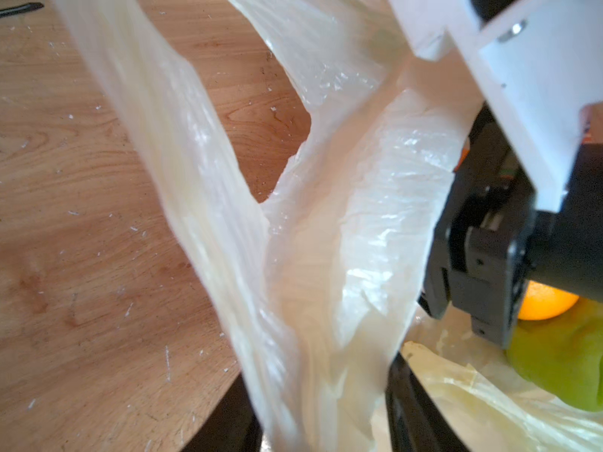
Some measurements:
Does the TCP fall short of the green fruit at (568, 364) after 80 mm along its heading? no
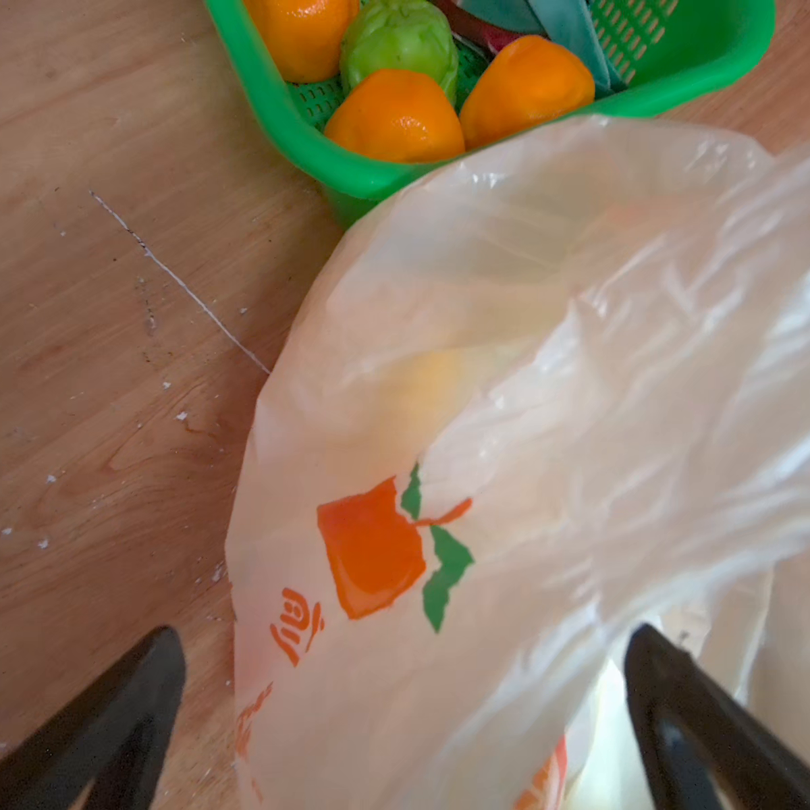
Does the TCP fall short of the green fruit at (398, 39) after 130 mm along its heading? yes
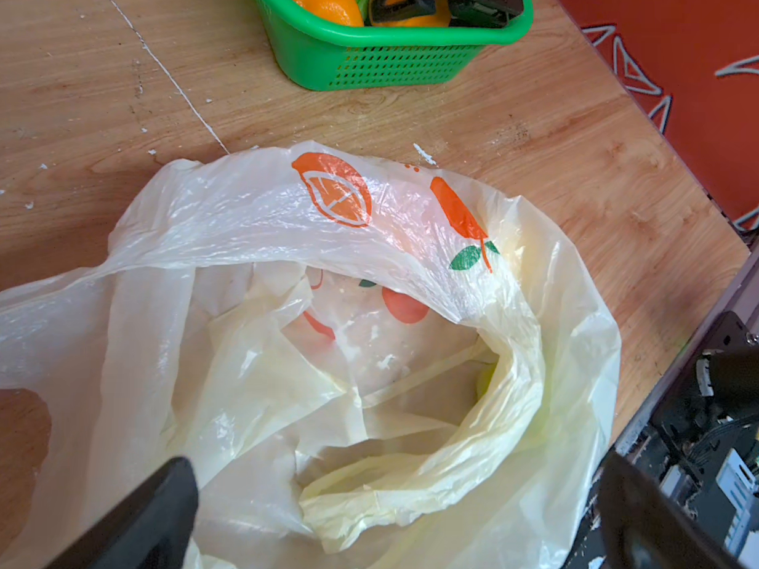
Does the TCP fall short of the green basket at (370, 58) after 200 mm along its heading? yes
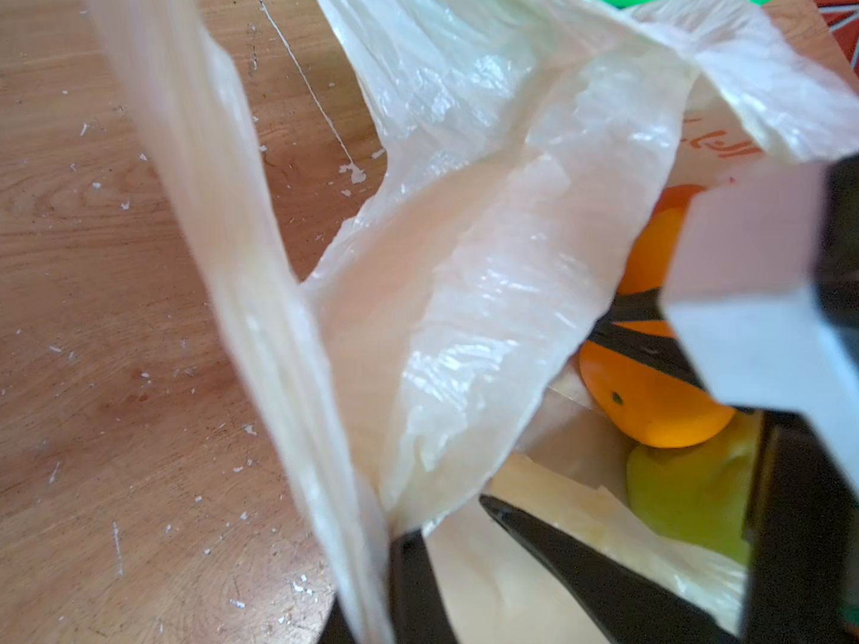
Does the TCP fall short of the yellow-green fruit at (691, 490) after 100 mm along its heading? no
